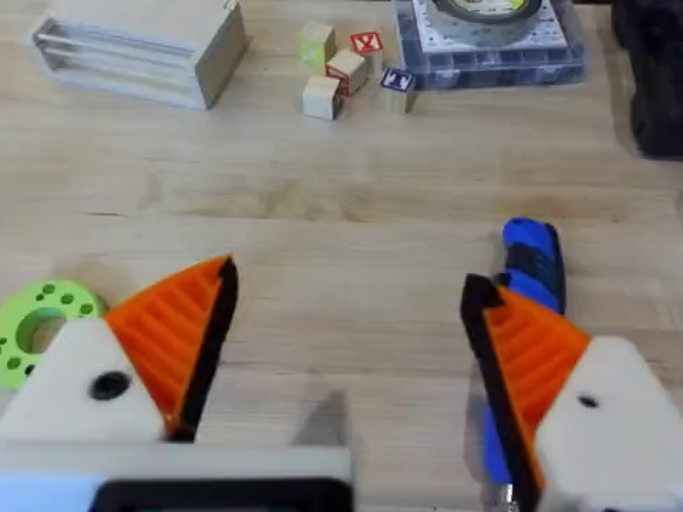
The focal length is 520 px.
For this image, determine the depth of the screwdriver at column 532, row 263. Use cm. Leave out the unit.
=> 39.7
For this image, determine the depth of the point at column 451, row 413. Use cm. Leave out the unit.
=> 38.0
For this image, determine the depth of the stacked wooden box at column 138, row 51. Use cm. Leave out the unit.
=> 52.4
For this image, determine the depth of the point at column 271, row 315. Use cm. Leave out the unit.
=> 41.9
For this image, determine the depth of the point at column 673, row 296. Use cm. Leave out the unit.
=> 42.1
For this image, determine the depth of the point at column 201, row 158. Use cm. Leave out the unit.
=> 49.8
